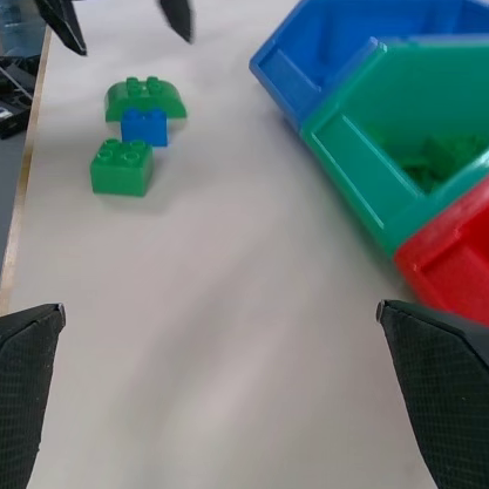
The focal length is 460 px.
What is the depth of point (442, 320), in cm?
8.1
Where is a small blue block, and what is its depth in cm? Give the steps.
Position in the image: (147, 127)
Endpoints: (121, 126), (166, 128)
Size in pixels = sqrt((166 - 121)^2 + (128 - 126)^2) = 45 px
True size ≈ 3.1 cm
Distance = focal length * true size / size in pixels = 460 * 3.1 / 45 = 31.7 cm
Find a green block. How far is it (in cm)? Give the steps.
Position in the image: (121, 165)
Endpoints: (90, 164), (151, 169)
Size in pixels = sqrt((151 - 90)^2 + (169 - 164)^2) = 61 px
True size ≈ 3.6 cm
Distance = focal length * true size / size in pixels = 460 * 3.6 / 61 = 27.1 cm
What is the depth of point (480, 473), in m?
0.068
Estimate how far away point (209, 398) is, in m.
0.183
